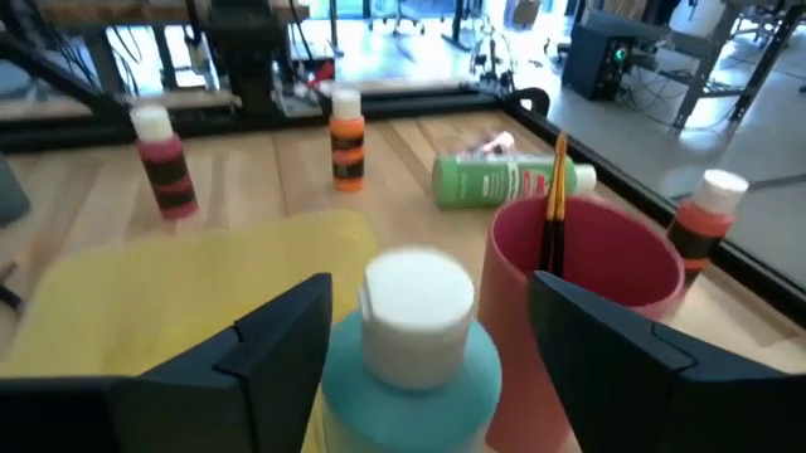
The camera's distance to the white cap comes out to 85 mm.
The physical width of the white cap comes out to 25 mm.
